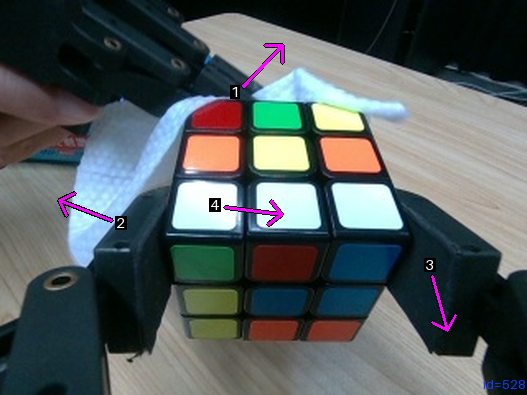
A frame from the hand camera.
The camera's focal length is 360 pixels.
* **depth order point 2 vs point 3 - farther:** point 2
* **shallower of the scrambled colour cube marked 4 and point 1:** scrambled colour cube marked 4
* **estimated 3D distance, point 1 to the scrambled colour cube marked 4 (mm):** 477
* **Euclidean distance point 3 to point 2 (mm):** 251
